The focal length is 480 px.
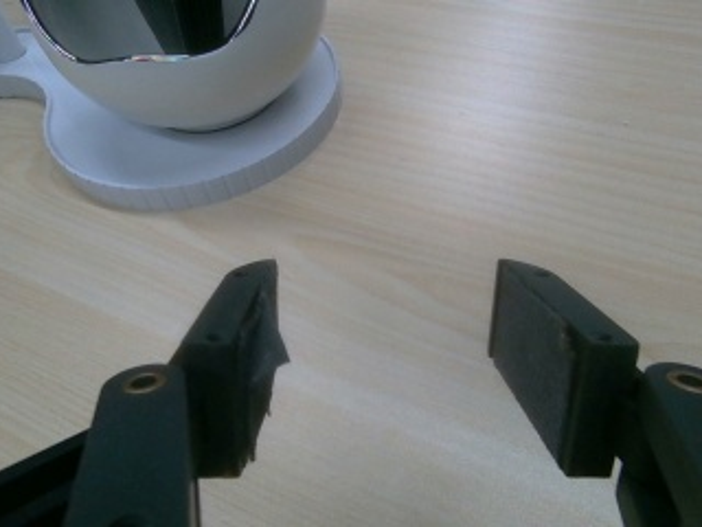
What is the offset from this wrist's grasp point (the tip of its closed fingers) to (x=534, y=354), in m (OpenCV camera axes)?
(0.027, 0.010, -0.026)

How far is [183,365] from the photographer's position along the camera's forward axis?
0.229 feet

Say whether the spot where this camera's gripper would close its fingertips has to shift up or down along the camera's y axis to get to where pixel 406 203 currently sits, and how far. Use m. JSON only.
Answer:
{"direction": "up", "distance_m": 0.034}

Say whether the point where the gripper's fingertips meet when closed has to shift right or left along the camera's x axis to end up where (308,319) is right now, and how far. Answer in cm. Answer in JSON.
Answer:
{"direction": "left", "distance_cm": 2.3}

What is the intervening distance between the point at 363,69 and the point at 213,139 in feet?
0.339

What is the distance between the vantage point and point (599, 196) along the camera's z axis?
20.9cm

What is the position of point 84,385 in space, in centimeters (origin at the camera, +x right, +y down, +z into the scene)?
(-10.1, 4.6, 17.8)

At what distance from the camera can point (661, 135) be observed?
228 millimetres

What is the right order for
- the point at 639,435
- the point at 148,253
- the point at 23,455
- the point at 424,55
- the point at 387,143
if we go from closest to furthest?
the point at 639,435 < the point at 23,455 < the point at 148,253 < the point at 387,143 < the point at 424,55

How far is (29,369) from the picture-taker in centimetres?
18.4

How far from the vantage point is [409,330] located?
0.179 metres

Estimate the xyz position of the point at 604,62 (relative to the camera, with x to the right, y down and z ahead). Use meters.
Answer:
(0.141, -0.112, 0.267)

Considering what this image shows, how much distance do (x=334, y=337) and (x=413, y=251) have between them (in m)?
0.050

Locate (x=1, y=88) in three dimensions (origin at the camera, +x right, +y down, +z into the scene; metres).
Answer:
(-0.221, -0.110, 0.295)

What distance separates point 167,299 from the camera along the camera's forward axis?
197mm

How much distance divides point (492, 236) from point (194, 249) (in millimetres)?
130

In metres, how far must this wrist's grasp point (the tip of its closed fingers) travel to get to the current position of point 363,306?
0.075

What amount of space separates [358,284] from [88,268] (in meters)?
0.122

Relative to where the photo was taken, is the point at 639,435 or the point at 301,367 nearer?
the point at 639,435

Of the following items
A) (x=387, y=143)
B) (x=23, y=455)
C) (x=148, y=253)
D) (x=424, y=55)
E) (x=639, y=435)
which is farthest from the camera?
(x=424, y=55)

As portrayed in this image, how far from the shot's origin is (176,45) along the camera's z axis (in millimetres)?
188

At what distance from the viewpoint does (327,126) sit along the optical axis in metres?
0.248

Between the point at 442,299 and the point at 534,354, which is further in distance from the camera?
the point at 442,299

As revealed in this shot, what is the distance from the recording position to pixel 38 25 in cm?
18.6

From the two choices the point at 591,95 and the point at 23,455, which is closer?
the point at 23,455

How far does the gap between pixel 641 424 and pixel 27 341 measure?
0.700ft

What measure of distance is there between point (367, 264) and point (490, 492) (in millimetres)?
95
